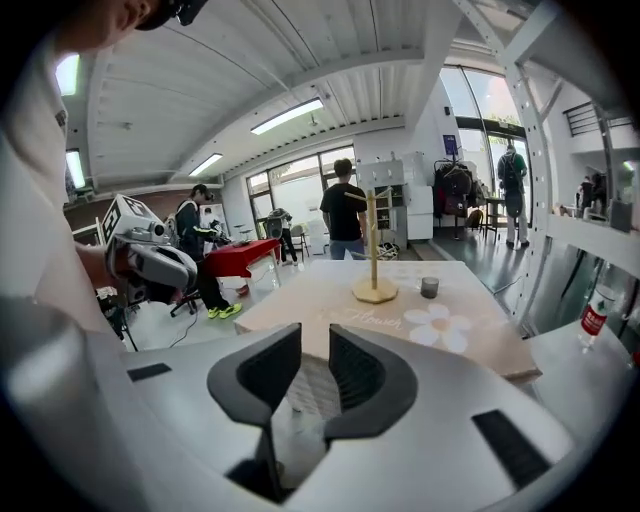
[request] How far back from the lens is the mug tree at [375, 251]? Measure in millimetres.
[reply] 458
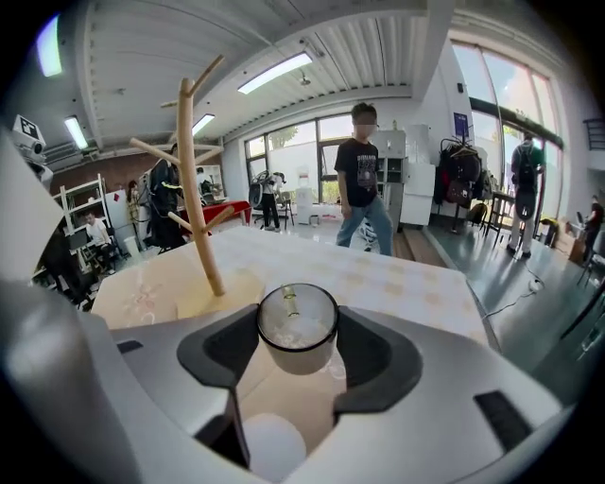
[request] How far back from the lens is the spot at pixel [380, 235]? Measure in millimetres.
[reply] 1217
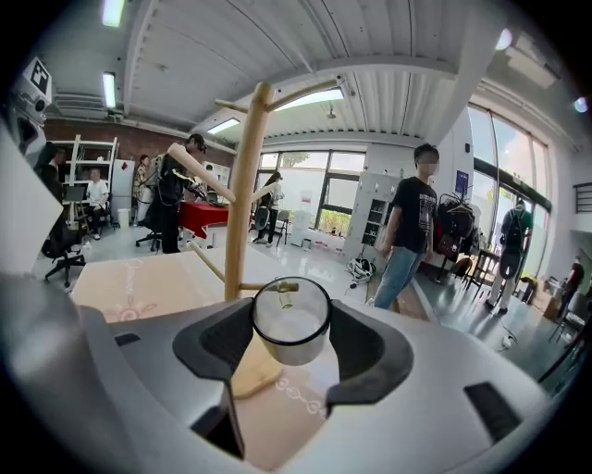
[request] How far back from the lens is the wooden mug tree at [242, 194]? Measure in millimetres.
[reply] 118
